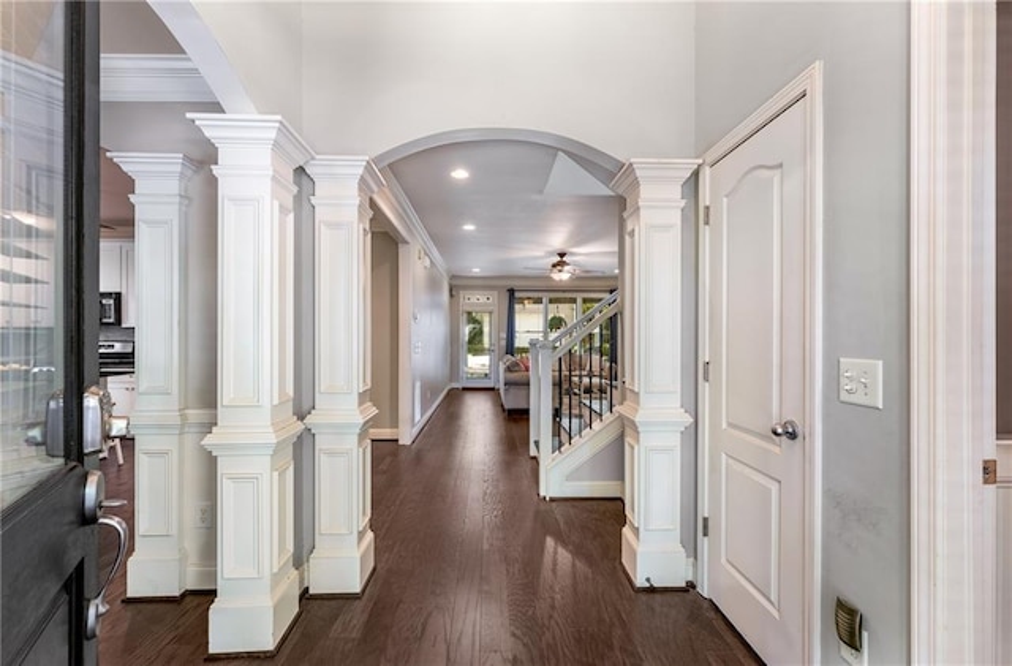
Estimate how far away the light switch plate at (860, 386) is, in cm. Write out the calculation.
Edge pixels: (860, 358), (860, 406)
Real span ≈ 13.9 cm
Span in pixels = 406 - 358 = 48 px
Focal length ≈ 450 px
Depth = focal length × real span / span in pixels = 450 × 13.9 / 48 = 130.3 cm
